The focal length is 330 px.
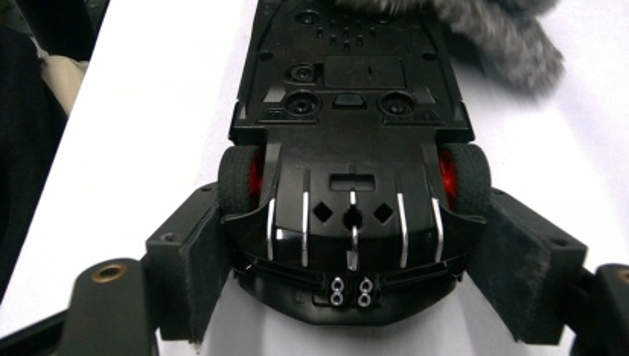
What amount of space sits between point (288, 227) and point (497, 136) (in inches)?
4.35

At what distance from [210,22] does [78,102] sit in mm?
70

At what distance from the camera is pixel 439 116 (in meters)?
0.087

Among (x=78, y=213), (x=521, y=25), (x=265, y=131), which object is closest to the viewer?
(x=265, y=131)

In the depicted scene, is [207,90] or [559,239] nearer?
[559,239]

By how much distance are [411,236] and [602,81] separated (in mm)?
158

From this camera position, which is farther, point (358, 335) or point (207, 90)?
point (207, 90)

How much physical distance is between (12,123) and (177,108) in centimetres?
13.7

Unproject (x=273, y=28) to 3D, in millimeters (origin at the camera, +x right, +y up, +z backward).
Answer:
(-14, 50, -110)

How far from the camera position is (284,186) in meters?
0.076

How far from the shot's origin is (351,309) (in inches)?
3.00

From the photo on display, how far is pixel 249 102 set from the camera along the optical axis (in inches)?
3.61

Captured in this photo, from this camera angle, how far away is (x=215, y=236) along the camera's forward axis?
0.246 feet

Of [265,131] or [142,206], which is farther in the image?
[142,206]

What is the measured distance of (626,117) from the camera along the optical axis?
148 millimetres

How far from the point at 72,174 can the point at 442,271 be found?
0.128 meters

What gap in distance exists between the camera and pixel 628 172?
0.134 metres

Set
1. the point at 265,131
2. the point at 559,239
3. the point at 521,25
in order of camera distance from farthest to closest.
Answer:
the point at 521,25, the point at 265,131, the point at 559,239

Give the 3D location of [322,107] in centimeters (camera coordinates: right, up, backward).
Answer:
(0.2, 1.9, -9.0)

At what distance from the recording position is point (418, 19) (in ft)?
0.384

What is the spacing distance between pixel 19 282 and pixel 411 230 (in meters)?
0.119

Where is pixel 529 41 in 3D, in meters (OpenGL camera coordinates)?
(0.088, 0.056, -0.135)

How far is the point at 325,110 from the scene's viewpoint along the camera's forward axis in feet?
0.292
